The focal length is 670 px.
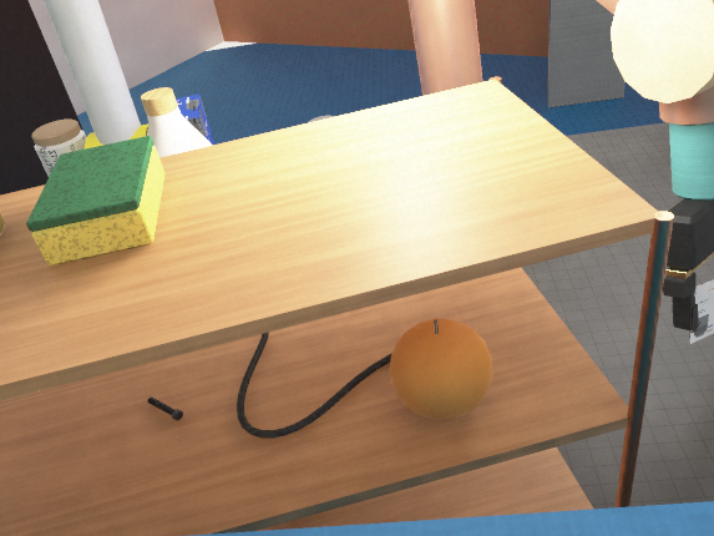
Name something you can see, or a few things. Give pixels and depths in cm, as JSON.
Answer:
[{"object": "sponge", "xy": [99, 202], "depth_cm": 39.0}]

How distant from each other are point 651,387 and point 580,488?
0.15 metres

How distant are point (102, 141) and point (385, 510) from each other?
29.57 inches

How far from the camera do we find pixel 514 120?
46.7 cm

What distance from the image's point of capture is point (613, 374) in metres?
0.67

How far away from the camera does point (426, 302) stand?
558 millimetres

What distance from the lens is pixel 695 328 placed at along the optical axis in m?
0.59

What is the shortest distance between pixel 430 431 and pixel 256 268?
0.17m

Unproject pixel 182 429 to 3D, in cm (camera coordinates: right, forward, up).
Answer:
(-12.7, 48.0, -11.8)

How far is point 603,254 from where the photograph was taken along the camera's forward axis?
0.84m

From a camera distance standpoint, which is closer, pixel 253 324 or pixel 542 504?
pixel 253 324

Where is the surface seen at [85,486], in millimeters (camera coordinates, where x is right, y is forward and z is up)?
(-186, 449, -150)

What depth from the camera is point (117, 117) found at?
1025 mm

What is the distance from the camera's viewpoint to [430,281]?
33.5 cm

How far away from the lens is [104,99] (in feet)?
3.31

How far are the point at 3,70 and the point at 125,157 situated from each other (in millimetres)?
1841
